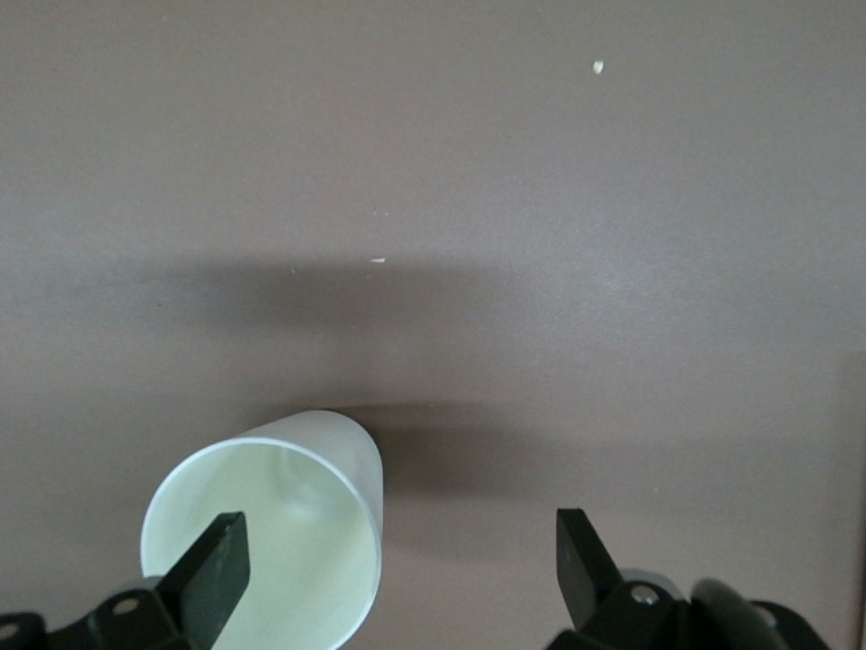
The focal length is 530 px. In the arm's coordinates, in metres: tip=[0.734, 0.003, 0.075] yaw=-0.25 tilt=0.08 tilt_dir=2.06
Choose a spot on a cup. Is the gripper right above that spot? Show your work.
Cup: pixel (302, 474)
Spot straight below the gripper: (420, 448)
Error right in the picture ≈ -0.055 m
Error up in the picture ≈ -0.012 m
Picture right, in the arm's axes = (cos(yaw), sin(yaw)) = (cos(-0.25), sin(-0.25)) = (0.969, -0.247)
Picture up, in the arm's axes = (-sin(yaw), cos(yaw)) = (0.247, 0.969)
Move = error right * picture right + error up * picture up = -0.055 * (0.969, -0.247) + (-0.012) * (0.247, 0.969) = (-0.056, 0.002) m
New position = tip + move = (0.734, 0.003) + (-0.056, 0.002) = (0.678, 0.005) m
Length of the move = sqrt((-0.056)^2 + 0.002^2) = 0.056 m
Lined up (within 0.02 m)? 0.056 >= 0.02, so no
